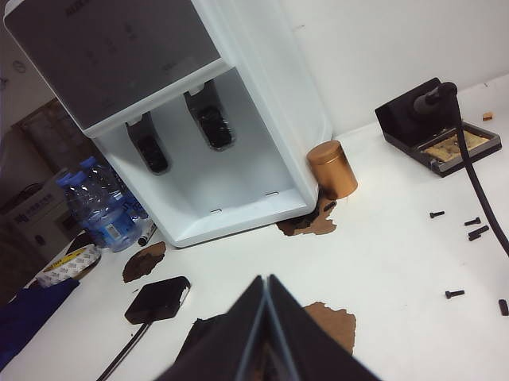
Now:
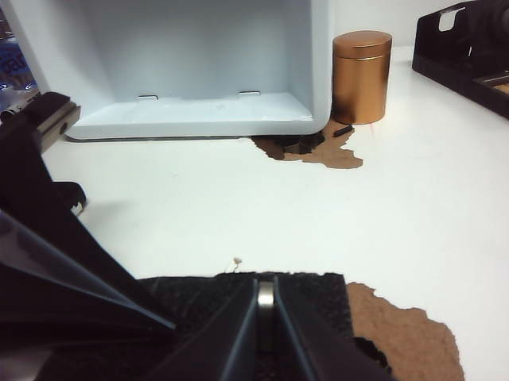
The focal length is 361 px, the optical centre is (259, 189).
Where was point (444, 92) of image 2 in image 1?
[400, 157]
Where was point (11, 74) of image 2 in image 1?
[138, 210]
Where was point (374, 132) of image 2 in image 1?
[348, 202]
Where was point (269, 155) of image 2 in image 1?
[285, 234]
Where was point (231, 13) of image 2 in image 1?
[244, 158]
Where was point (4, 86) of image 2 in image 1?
[136, 218]
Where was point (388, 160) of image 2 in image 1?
[352, 221]
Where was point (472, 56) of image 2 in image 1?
[408, 131]
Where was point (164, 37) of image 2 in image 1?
[214, 178]
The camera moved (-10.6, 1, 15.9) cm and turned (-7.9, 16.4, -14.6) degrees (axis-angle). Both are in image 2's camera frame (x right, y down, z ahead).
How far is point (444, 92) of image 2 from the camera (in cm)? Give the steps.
Same point in image 1: (400, 157)
Lens distortion: small
With the camera's turn undone = (400, 157) rotated by (7.9, -16.4, 14.6) degrees = (302, 132)
Disparity in x = 302 - 444 = -142 px
Pixels from centre = 302 - 259 = 43 px
Depth = (focal length * move right - pixels from centre * move ahead) / disparity = (361 * (-10.6) - 43 * 15.9) / (-142) = (-3826.6 - 683.7) / (-142) = -4510.3 / (-142) = 31.8 cm
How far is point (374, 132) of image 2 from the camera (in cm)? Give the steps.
Same point in image 1: (348, 202)
Lens distortion: small
With the camera's turn undone = (348, 202) rotated by (7.9, -16.4, 14.6) degrees = (244, 161)
Disparity in x = 244 - 374 = -130 px
Pixels from centre = 244 - 259 = -15 px
Depth = (focal length * move right - pixels from centre * move ahead) / disparity = (361 * (-10.6) - (-15) * 15.9) / (-130) = (-3826.6 - (-238.5)) / (-130) = -3588.1 / (-130) = 27.6 cm
